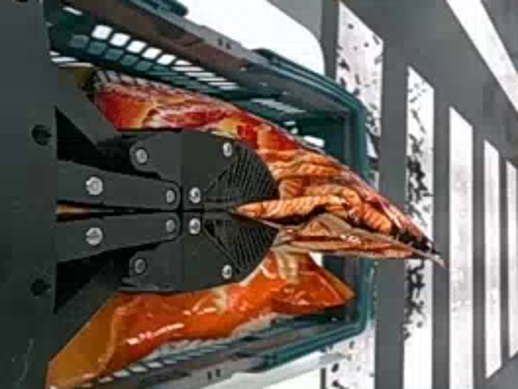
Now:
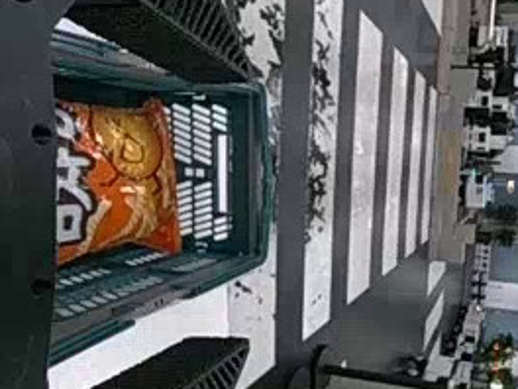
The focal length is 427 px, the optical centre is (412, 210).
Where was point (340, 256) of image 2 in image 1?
[440, 355]
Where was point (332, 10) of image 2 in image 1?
[424, 107]
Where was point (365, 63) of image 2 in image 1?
[458, 156]
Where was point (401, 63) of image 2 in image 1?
[491, 155]
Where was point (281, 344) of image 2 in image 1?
out of view
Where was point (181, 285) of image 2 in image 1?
[249, 352]
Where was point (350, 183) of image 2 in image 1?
[448, 276]
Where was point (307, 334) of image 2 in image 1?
out of view
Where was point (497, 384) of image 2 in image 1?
out of view
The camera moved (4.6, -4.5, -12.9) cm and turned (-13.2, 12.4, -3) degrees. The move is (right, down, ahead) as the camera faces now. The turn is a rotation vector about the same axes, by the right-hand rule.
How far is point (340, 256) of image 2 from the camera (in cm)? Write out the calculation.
Same point in image 1: (440, 355)
Lens distortion: small
With the camera's turn undone = (440, 355) rotated by (13.2, -12.4, 3) degrees = (343, 251)
Shift in y = 251 - 256 = -5 px, too small to triangulate
Estimated depth ≈ 315.8 cm
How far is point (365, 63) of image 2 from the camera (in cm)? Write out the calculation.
Same point in image 1: (458, 156)
Lens distortion: small
With the camera's turn undone = (458, 156) rotated by (13.2, -12.4, 3) degrees = (370, 51)
Shift in y = 51 - 63 = -12 px
Pixels from centre = 51 - 210 = -159 px
Depth = (focal length · move down - pixels from centre · move ahead) / shift = (427 · (-4.5) - (-159) · (-12.9)) / (-12) = (-1921.5 - 2051.1) / (-12) = -3972.6 / (-12) = 331.1 cm
